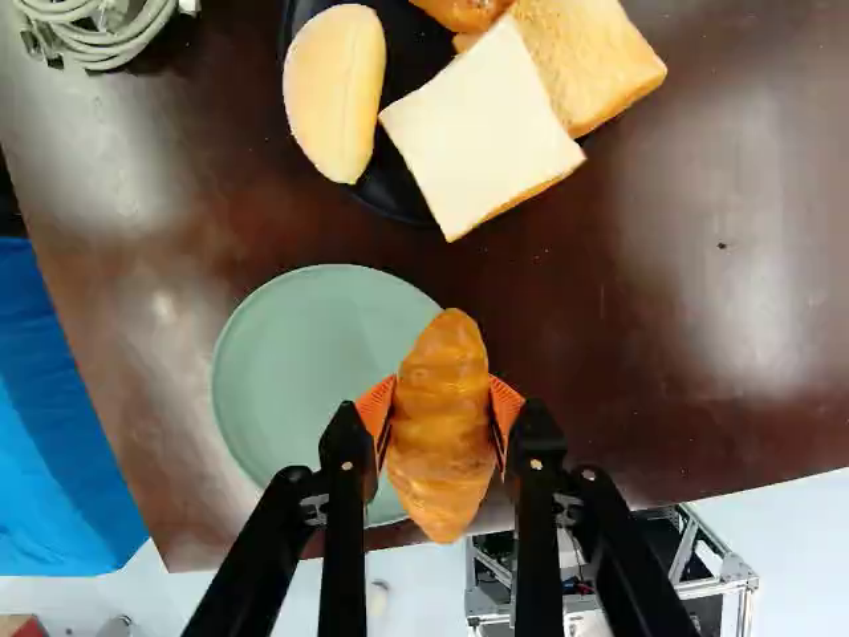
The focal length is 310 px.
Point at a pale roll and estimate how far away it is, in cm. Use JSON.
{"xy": [334, 94], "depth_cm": 20.5}
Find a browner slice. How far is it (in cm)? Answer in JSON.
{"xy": [590, 61], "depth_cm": 21.1}
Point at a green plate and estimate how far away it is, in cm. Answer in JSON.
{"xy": [293, 373], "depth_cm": 29.9}
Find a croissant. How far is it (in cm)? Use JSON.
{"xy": [443, 451], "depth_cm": 15.7}
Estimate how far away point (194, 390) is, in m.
0.318
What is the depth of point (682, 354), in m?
0.281
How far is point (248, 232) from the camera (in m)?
0.284
